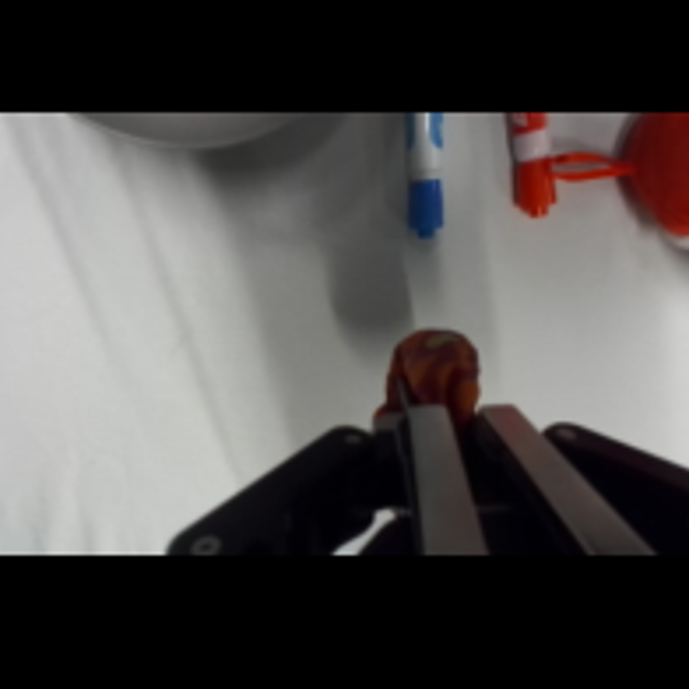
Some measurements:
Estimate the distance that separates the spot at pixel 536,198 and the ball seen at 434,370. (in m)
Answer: Around 0.138m.
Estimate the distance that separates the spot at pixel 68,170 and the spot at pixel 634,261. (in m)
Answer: Around 0.317m.
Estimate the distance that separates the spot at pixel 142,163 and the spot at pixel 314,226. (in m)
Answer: Around 0.096m.
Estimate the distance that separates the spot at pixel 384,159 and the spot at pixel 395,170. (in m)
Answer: Around 0.008m.
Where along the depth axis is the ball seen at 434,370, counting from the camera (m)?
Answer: Around 0.136m.
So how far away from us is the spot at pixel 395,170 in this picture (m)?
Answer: Around 0.227m.
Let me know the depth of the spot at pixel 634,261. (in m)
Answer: Around 0.243m.
